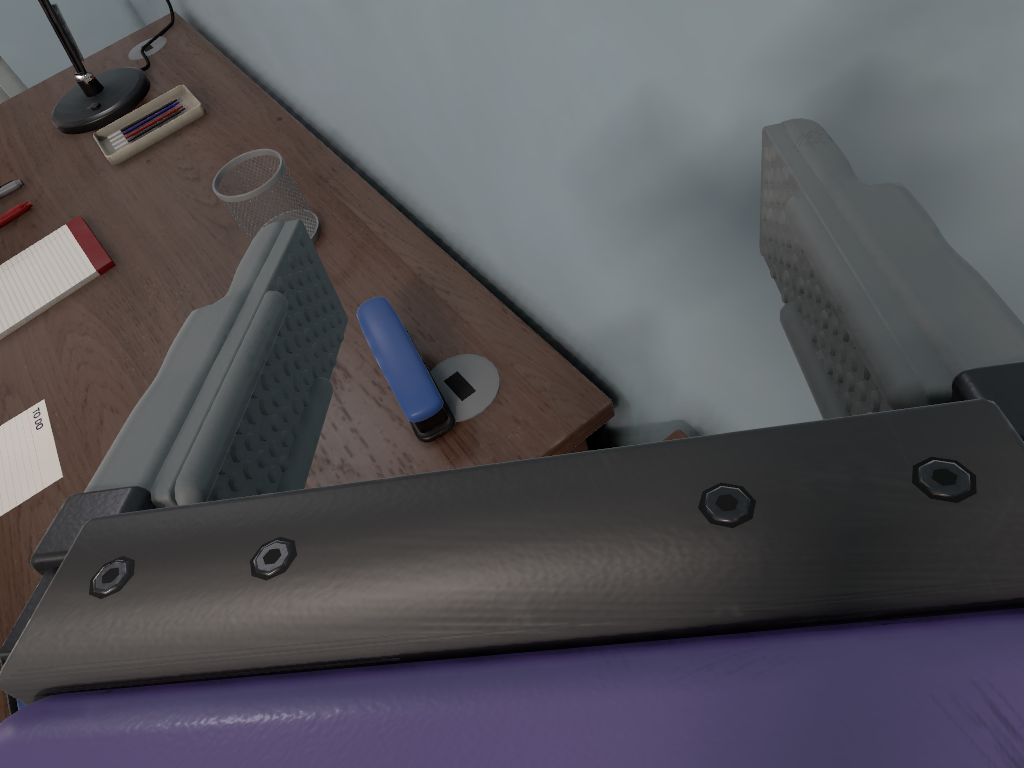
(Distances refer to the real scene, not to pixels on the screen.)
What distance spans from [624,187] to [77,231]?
0.856m

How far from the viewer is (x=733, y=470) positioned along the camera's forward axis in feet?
0.209

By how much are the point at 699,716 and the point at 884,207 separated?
0.086 m

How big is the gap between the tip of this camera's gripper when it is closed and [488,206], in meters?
0.459

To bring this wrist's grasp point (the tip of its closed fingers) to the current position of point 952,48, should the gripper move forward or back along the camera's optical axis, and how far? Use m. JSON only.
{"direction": "forward", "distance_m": 0.046}

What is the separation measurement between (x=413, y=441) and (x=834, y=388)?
52.6cm

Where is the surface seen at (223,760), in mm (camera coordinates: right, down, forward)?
(-22, 29, 53)

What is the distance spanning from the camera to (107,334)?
804 millimetres

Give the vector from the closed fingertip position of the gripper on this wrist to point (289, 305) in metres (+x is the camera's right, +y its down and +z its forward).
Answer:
(-0.048, 0.017, -0.014)

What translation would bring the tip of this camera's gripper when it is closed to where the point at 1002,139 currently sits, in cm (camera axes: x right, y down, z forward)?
(13.7, -3.8, 5.0)

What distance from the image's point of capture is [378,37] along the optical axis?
56.3 centimetres

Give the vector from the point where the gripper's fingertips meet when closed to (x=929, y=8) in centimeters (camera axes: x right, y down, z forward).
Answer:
(11.2, -7.2, 4.4)

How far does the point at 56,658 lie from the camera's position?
65 mm

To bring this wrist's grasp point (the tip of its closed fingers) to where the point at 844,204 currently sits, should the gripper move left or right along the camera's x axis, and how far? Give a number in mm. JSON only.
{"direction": "right", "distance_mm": 47}

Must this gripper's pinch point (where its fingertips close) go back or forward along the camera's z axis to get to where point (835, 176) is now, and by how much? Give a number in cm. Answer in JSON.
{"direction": "back", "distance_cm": 3.6}

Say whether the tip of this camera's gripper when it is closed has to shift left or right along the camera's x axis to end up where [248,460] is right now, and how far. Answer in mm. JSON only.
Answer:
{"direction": "left", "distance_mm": 48}

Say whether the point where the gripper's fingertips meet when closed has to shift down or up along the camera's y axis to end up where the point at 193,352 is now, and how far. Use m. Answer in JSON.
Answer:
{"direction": "down", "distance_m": 0.027}

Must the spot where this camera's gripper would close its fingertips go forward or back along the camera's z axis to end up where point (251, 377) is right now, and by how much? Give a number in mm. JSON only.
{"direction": "back", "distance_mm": 37}

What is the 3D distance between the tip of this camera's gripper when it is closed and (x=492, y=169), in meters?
0.406

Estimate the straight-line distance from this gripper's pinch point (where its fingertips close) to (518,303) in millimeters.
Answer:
545
